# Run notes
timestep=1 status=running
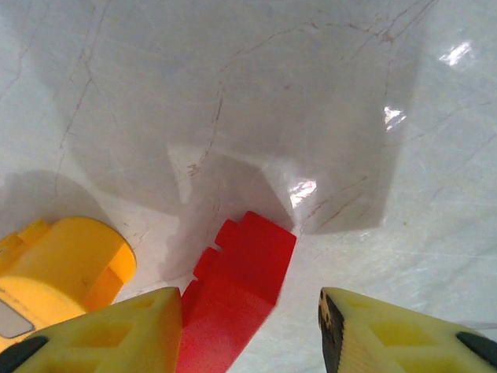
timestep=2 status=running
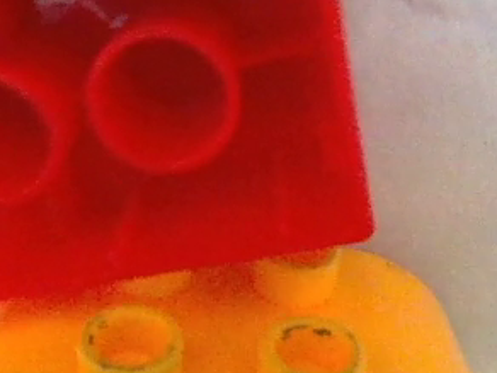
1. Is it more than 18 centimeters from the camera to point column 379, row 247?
No.
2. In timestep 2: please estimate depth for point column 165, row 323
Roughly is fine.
Approximately 7 centimeters.
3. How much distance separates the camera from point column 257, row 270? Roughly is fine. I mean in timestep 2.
Approximately 8 centimeters.
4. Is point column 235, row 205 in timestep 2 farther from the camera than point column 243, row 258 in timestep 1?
No.
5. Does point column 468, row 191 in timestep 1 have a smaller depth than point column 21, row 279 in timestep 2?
No.
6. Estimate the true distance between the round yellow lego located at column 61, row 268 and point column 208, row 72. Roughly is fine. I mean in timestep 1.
Approximately 8 centimeters.
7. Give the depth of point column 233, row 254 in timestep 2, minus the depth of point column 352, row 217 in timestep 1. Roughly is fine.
-3 centimeters.
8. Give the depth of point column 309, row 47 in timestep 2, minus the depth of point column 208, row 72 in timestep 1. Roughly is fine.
-2 centimeters.
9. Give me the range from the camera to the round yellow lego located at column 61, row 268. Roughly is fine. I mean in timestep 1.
Approximately 10 centimeters.
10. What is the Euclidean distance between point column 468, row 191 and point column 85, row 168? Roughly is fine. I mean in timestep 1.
Approximately 12 centimeters.
